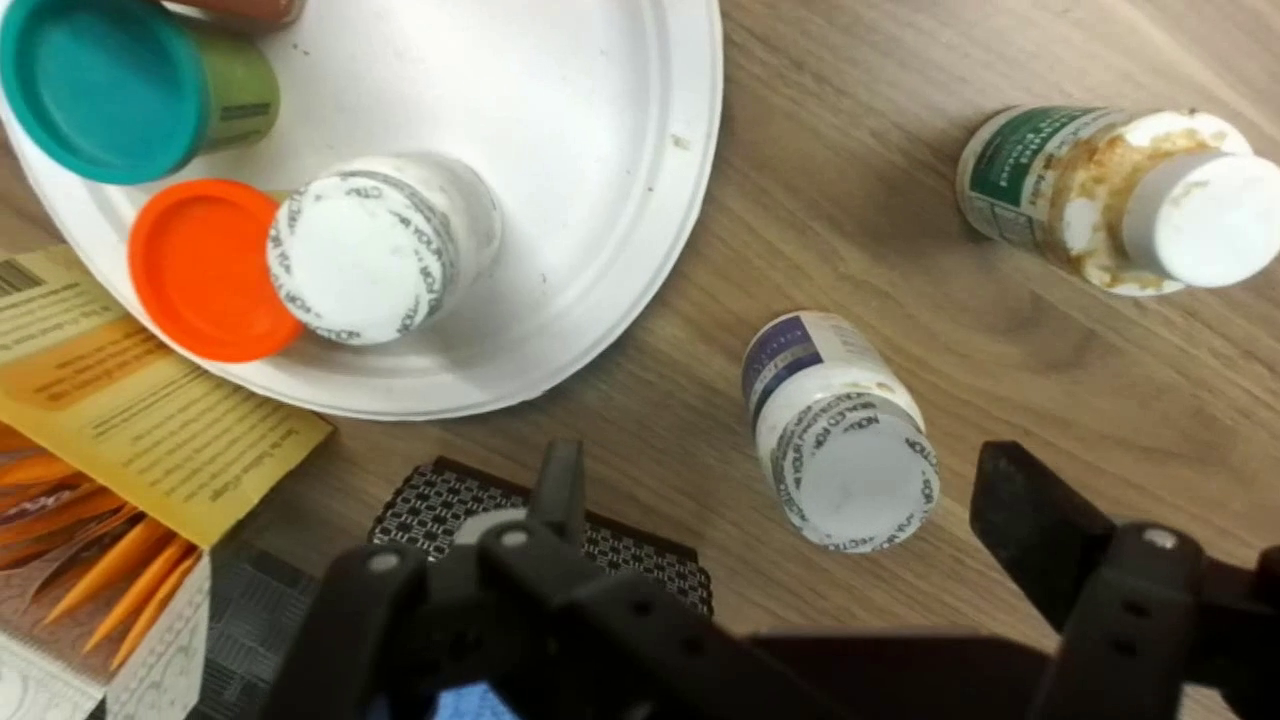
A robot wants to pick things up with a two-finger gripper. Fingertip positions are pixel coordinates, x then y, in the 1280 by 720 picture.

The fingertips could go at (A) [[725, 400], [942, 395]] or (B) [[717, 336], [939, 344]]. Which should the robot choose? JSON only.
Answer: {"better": "A", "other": "slips"}

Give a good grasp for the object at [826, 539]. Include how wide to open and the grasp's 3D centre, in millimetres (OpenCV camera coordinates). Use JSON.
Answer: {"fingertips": [[726, 470], [948, 381]], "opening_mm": 66, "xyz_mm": [54, 18, 208]}

